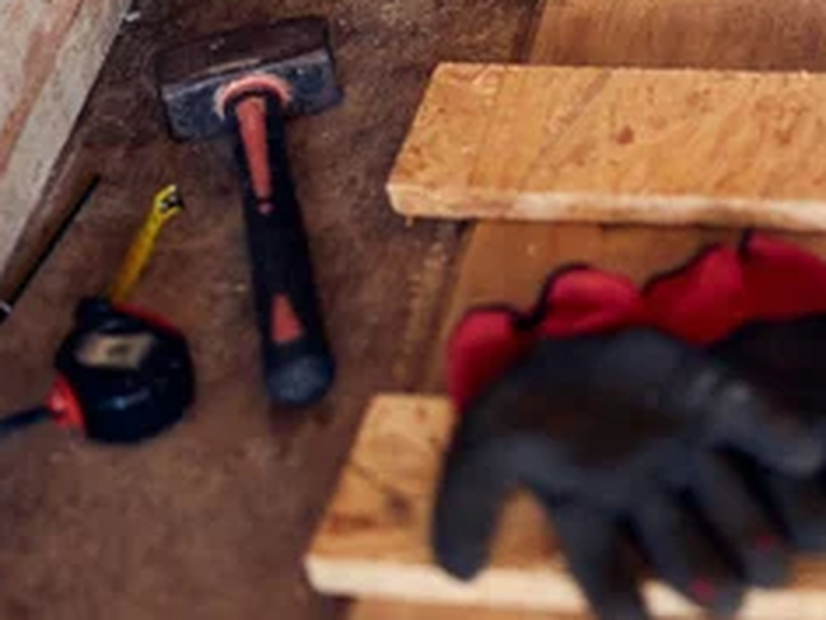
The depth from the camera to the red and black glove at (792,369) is 1.110 m.
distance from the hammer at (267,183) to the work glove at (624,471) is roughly 0.266 m
